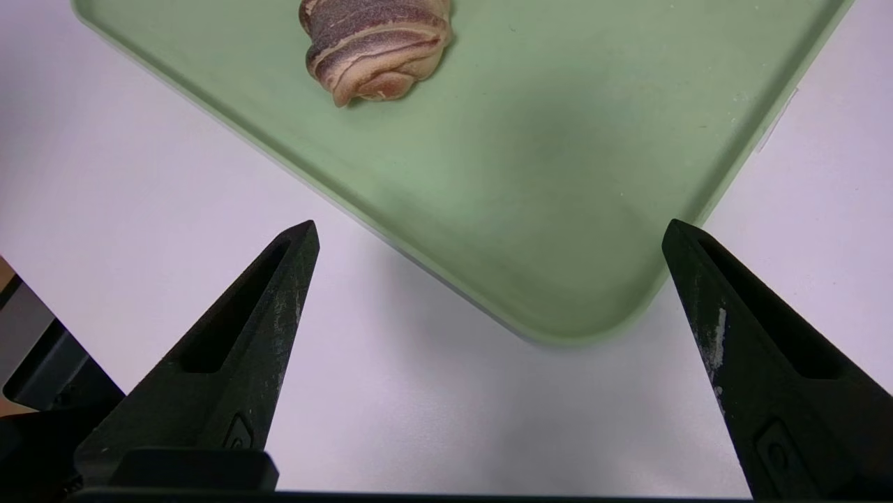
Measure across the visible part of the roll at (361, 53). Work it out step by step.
Physical size ≈ 6.0 cm
Endpoints: (307, 53), (444, 53)
Size in pixels = 444 - 307 = 137 px
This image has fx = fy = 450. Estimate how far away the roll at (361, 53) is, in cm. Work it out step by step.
Distance = focal length × physical size / size in pixels = 450 × 6.0 / 137 = 19.7 cm
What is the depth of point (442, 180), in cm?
20.6
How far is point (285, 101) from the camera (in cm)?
23.6
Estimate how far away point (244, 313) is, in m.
0.088
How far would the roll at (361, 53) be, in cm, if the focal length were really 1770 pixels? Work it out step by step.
Distance = focal length × physical size / size in pixels = 1770 × 6.0 / 137 = 77.5 cm
